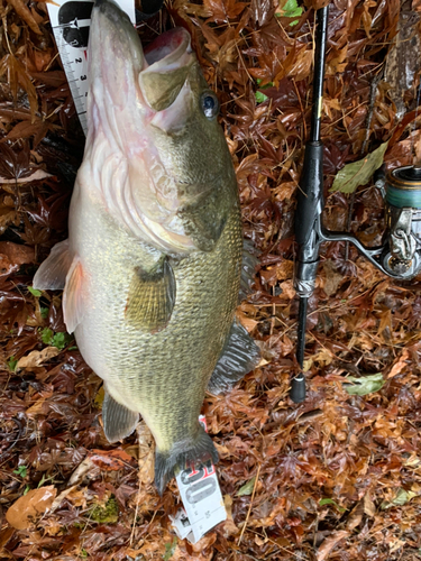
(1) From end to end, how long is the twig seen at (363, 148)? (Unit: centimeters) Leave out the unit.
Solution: 24.0
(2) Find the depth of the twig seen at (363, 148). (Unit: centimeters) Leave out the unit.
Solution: 64.6
